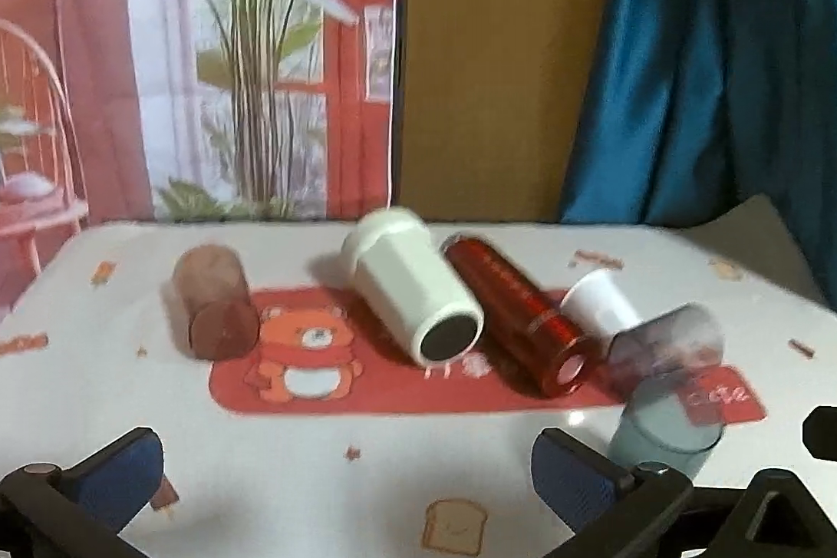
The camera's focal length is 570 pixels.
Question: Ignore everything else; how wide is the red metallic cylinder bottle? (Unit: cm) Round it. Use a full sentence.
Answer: The width across the red metallic cylinder bottle works out to 6 centimeters.

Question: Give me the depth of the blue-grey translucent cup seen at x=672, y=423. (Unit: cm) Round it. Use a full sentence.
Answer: From the lens, the blue-grey translucent cup seen at x=672, y=423 is about 30 centimeters away.

